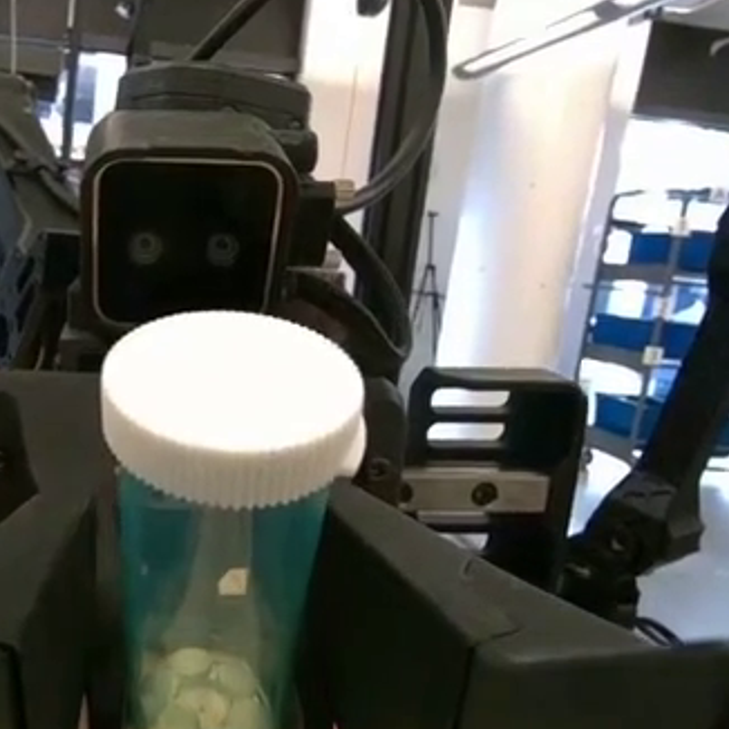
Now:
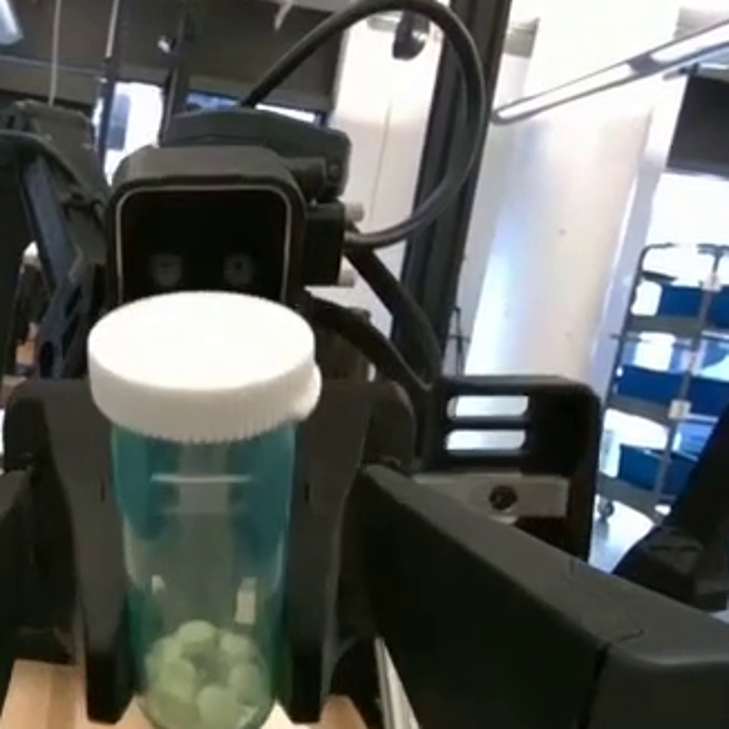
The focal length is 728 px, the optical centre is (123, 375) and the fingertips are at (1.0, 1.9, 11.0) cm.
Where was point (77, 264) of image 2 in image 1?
[26, 233]
